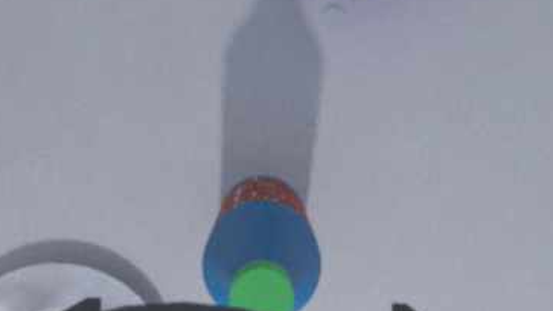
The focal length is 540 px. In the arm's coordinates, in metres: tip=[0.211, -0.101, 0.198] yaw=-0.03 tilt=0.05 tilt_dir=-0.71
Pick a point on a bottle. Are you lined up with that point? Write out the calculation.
Bottle: at (261, 249)
Going straight down, the gripper lands at: (257, 174)
Gap right in the image ≈ 0.004 m
Gap up in the image ≈ -0.018 m
Image right, in the arm's axes = (cos(yaw), sin(yaw)) = (cos(-0.03), sin(-0.03)) = (1.000, -0.030)
Image up, in the arm's axes = (-sin(yaw), cos(yaw)) = (0.030, 1.000)
Move = gap right × image right + gap up × image up = 0.004 × (1.000, -0.030) + (-0.018) × (0.030, 1.000) = (0.003, -0.018) m
New position = tip + move = (0.211, -0.101) + (0.003, -0.018) = (0.214, -0.119) m
Distance to move = √(0.003² + (-0.018)²) = 0.018 m
Lined up (within 0.02 m)? 0.018 < 0.02, so yes
